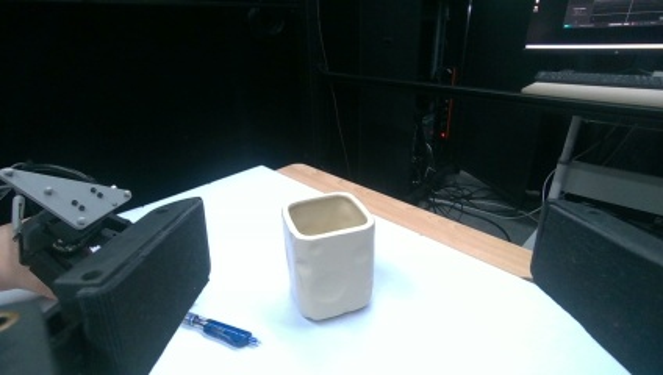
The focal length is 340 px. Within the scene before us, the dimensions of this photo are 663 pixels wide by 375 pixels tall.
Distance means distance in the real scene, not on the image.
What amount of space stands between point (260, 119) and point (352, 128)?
0.42 metres

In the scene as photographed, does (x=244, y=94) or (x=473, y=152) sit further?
(x=473, y=152)

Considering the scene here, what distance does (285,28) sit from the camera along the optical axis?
57.45 inches

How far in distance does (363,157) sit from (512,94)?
78.5 centimetres

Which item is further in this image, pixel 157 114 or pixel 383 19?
pixel 383 19

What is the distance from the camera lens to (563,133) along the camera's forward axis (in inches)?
64.92

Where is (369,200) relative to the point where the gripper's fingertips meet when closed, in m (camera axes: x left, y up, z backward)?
(-0.062, -0.019, -0.516)

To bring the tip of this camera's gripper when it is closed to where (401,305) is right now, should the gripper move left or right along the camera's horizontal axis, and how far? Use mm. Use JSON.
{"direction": "right", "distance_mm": 68}

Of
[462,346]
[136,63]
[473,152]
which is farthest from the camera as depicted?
[473,152]

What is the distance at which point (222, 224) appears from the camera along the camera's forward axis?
1.744 ft

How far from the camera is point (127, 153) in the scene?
115.0 centimetres

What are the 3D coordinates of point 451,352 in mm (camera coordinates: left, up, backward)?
(-112, -155, -318)

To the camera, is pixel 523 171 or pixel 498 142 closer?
pixel 523 171

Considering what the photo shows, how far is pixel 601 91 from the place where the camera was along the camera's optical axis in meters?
1.05

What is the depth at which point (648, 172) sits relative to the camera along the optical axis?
1.54 m

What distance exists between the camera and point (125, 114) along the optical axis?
111.5 centimetres

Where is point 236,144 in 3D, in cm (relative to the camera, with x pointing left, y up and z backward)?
(40.1, 18.1, -144.0)

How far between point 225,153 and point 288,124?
33.9cm

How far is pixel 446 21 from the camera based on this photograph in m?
1.89

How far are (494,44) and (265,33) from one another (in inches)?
46.59

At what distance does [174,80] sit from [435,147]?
4.875ft

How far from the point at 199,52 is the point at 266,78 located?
305mm

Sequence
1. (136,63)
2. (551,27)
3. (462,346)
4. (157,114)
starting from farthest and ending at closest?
(551,27) > (157,114) > (136,63) > (462,346)

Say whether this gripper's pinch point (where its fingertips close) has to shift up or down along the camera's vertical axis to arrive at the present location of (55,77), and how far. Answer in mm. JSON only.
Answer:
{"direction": "up", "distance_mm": 320}

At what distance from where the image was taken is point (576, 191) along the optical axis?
1471 millimetres

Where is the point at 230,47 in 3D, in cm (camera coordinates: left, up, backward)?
(38.9, 54.0, -130.8)

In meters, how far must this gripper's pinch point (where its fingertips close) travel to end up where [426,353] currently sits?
0.26
